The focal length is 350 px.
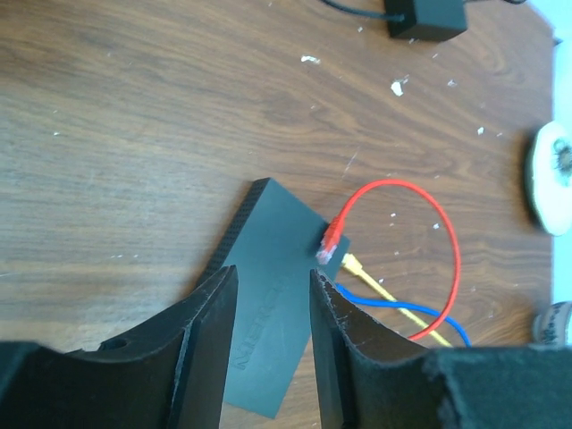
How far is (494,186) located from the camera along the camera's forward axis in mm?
518

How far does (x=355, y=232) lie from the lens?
35.2 centimetres

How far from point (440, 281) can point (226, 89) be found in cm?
33.7

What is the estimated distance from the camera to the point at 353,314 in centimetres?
9.5

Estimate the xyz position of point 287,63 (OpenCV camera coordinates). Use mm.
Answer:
(-4, -137, 310)

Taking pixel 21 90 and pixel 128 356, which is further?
pixel 21 90

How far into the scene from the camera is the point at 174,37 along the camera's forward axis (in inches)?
10.00

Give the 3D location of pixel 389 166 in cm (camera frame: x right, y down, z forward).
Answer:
(10.7, -5.6, 38.4)

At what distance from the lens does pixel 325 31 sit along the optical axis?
0.34 metres

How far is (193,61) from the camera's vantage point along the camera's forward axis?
10.32 inches

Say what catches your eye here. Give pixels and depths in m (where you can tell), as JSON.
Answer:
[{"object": "box", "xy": [273, 269], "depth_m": 0.268}, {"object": "red plug", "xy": [332, 239], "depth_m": 0.285}, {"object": "small black adapter", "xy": [426, 16], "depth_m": 0.368}, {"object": "yellow plug", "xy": [355, 264], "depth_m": 0.331}, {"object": "blue cable", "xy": [396, 304]}]

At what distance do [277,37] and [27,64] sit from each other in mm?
188

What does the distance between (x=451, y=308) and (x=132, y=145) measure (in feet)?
1.35

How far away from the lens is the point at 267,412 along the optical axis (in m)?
0.26

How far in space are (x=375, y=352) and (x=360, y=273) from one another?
0.911ft

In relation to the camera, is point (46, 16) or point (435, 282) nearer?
point (46, 16)

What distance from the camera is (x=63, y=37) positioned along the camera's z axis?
0.21 m

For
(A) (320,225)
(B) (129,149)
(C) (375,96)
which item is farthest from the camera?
(C) (375,96)
